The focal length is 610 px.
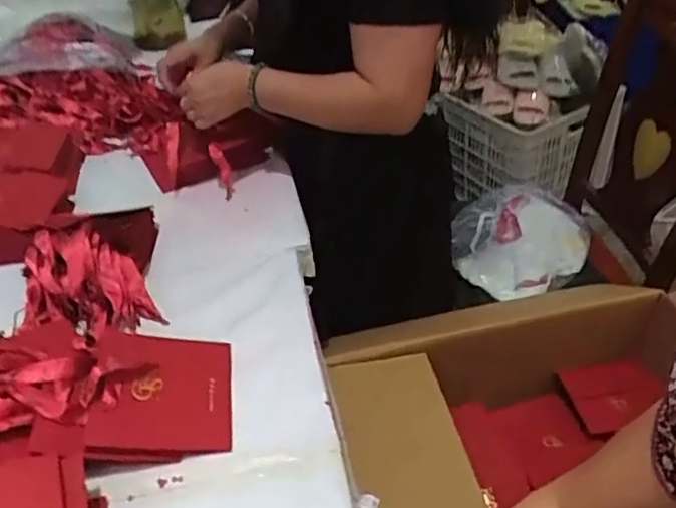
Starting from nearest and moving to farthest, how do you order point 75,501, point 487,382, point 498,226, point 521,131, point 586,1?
point 75,501
point 487,382
point 498,226
point 521,131
point 586,1

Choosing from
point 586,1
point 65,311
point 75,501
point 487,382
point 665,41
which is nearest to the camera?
point 75,501

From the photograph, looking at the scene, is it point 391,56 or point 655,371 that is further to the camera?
point 655,371

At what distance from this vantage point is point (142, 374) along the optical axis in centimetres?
63.9

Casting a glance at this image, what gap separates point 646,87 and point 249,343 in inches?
37.61

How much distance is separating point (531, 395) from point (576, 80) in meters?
1.102

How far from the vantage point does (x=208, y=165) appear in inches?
37.29

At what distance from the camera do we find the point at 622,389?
39.87 inches

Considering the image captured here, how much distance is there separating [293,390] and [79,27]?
1002 millimetres

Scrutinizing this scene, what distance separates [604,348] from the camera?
1.043 m

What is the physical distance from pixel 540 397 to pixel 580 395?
0.071 m

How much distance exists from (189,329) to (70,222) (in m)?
0.207

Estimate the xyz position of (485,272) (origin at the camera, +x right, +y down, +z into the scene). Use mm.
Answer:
(293, 37, 1206)

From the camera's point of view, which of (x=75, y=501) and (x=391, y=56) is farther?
(x=391, y=56)

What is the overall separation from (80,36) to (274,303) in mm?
859

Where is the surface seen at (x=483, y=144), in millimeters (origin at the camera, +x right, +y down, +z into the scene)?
(449, -338, 1878)

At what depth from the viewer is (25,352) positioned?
2.038ft

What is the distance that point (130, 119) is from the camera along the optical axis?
3.709ft

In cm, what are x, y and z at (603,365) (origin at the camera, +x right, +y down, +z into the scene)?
(46.5, 19.6, 106.8)

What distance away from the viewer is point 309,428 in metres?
0.619

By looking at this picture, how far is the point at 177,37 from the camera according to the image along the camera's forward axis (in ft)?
4.924

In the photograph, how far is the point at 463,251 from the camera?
1.312 m
